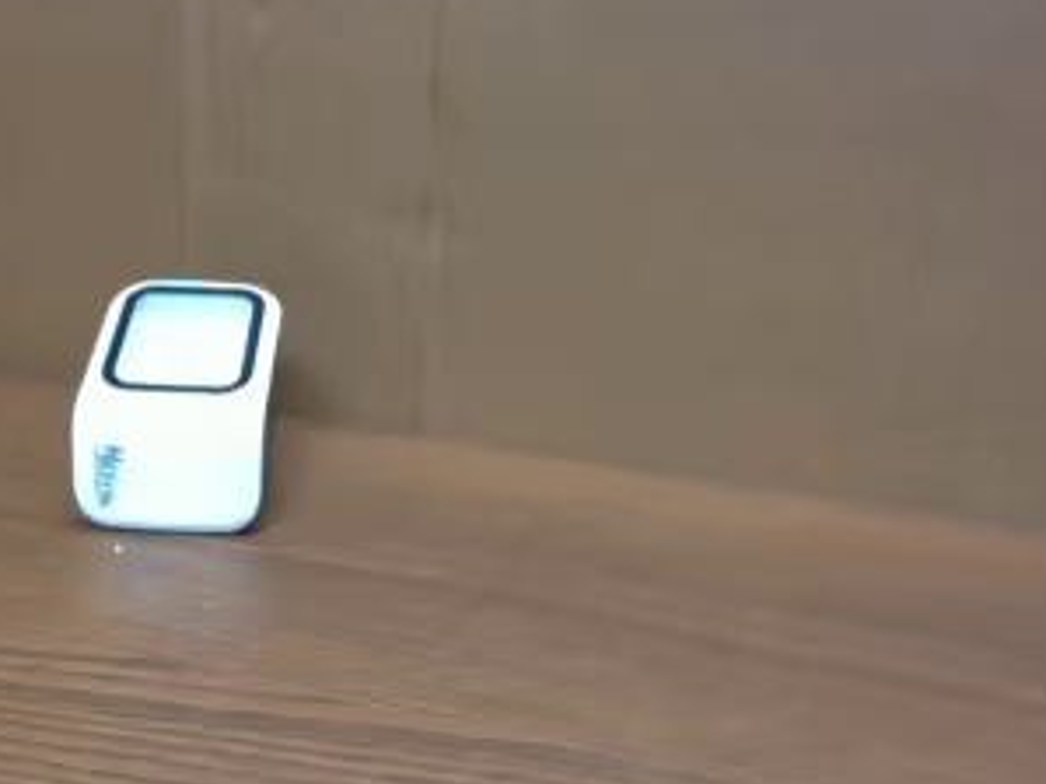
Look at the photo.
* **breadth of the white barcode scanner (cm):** 9.0
